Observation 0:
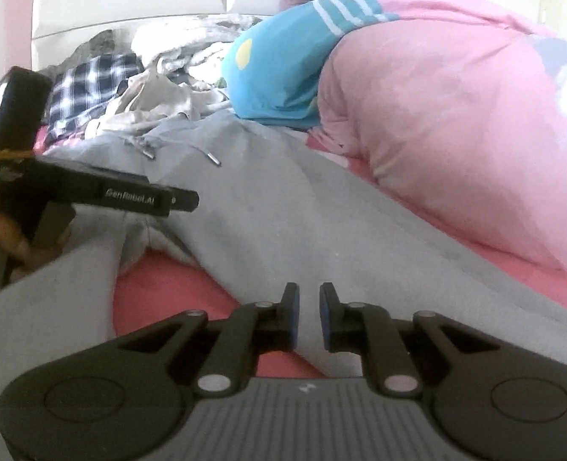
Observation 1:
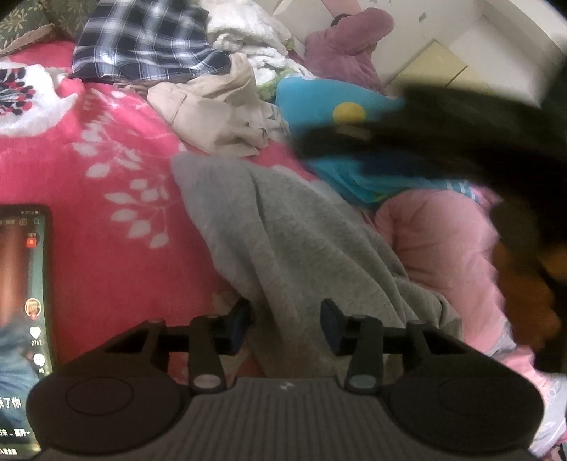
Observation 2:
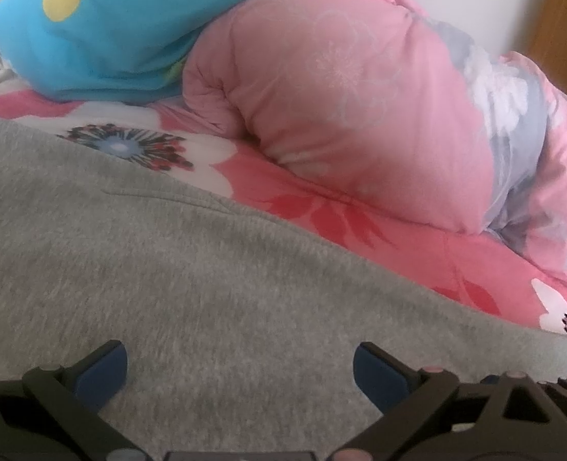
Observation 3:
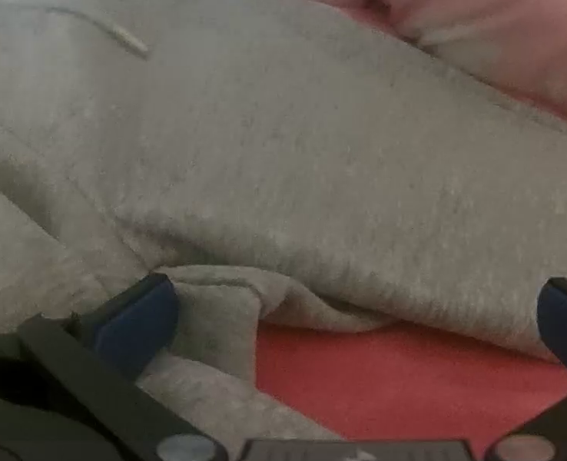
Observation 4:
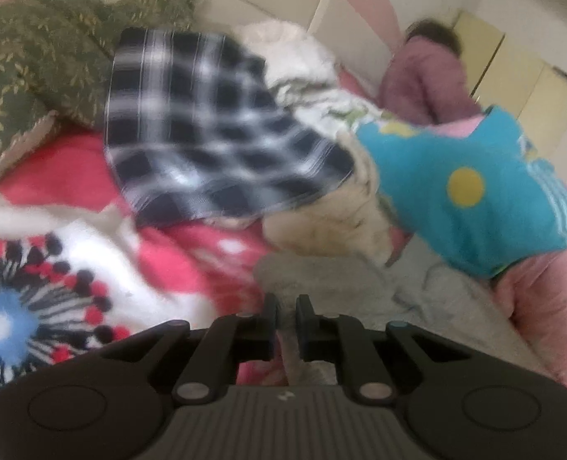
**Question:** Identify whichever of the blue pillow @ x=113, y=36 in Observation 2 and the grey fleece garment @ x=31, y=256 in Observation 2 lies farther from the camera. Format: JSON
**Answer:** {"value": "blue pillow"}

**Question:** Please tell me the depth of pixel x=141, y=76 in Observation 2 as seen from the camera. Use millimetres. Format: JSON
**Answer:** {"value_mm": 369}

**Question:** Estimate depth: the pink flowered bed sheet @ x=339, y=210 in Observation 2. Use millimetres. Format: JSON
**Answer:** {"value_mm": 385}

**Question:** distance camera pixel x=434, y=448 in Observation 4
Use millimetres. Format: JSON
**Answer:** {"value_mm": 41}

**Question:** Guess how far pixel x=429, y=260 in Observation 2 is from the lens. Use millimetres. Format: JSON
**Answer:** {"value_mm": 371}

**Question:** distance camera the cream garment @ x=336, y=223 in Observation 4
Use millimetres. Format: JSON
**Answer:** {"value_mm": 270}

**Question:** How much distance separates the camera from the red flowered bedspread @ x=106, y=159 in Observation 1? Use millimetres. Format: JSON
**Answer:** {"value_mm": 168}

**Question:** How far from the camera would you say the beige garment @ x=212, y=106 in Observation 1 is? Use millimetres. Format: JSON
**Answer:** {"value_mm": 276}

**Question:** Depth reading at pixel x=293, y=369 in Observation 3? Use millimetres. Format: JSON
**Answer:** {"value_mm": 166}

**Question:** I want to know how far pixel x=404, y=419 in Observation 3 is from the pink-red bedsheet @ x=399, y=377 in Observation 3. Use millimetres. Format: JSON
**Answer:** {"value_mm": 16}

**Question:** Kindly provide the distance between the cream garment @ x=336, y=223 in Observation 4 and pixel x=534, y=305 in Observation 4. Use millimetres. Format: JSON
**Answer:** {"value_mm": 399}

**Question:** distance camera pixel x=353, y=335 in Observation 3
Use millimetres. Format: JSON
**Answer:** {"value_mm": 179}

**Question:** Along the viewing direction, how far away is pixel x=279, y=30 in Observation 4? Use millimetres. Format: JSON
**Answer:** {"value_mm": 413}

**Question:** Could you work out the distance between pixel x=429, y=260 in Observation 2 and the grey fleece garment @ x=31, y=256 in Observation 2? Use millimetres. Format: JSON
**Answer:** {"value_mm": 346}

